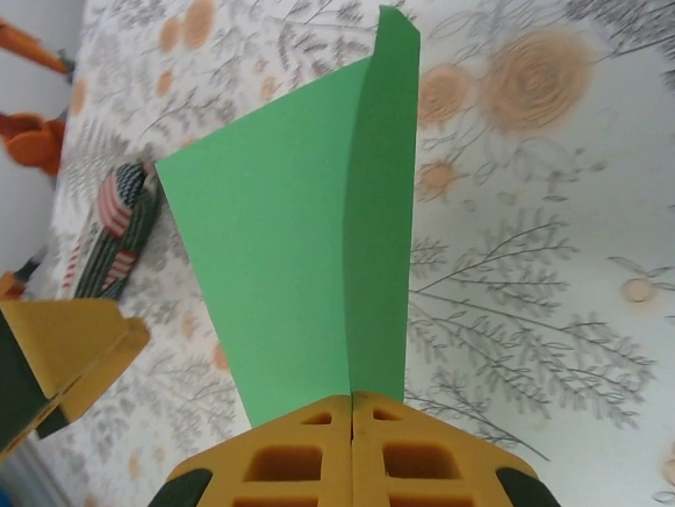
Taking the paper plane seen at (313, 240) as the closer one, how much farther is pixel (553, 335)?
approximately 5.9 cm
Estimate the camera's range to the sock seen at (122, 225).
approximately 34.7 cm
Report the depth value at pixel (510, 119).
approximately 18.3 cm
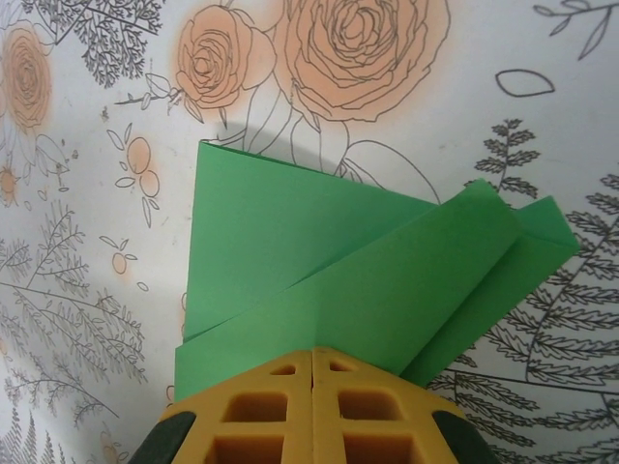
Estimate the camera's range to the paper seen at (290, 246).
approximately 9.2 cm
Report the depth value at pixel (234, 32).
approximately 9.6 cm
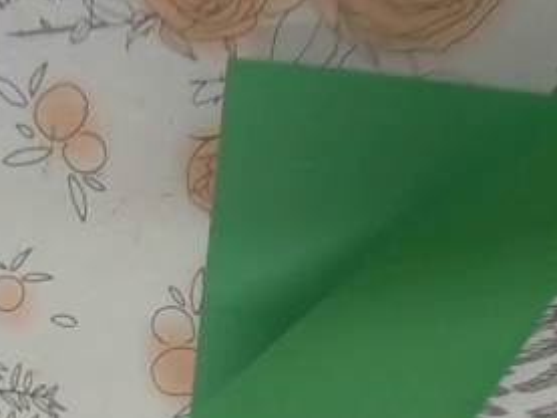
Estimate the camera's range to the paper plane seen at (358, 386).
approximately 16.1 cm
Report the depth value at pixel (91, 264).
approximately 17.6 cm
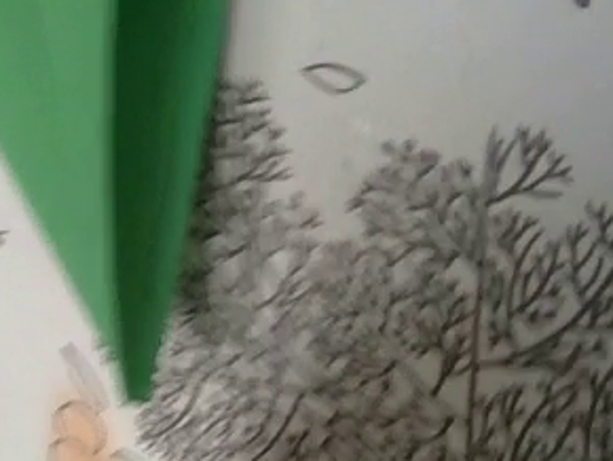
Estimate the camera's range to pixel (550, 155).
approximately 7.1 cm
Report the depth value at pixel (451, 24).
approximately 7.2 cm
